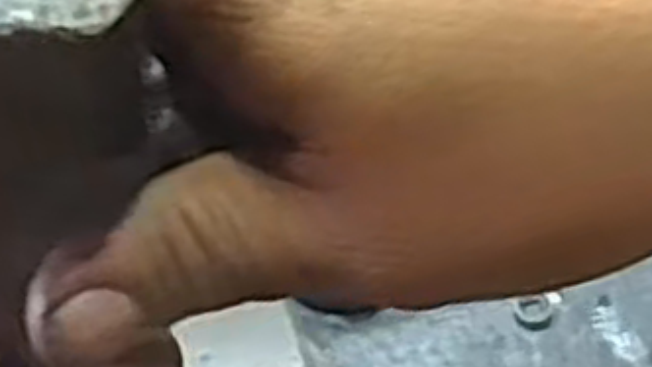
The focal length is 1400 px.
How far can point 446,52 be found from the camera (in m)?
0.20

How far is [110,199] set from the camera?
0.23 metres

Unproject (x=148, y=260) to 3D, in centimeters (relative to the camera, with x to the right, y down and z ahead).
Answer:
(-2.9, 1.3, 22.9)

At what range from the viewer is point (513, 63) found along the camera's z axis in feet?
0.66

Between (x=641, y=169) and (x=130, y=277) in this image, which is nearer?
(x=641, y=169)

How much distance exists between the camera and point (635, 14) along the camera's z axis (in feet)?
0.65

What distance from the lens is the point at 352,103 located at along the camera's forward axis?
0.678 feet

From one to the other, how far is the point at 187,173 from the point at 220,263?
0.052ft

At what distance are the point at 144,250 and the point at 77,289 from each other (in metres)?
0.01

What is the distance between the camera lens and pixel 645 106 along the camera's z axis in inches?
7.96

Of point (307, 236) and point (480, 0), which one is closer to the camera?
point (480, 0)

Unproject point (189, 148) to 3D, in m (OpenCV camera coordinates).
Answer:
(-0.023, -0.006, 0.235)

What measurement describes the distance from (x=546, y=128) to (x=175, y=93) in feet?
0.21

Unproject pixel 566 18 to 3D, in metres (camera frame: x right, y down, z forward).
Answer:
(0.034, -0.024, 0.200)

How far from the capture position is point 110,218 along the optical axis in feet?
0.75

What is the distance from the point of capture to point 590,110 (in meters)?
0.20

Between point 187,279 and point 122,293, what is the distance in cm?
1.2

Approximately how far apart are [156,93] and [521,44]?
2.53 inches

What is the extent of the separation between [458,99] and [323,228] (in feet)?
0.10

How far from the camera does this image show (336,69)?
0.20 meters
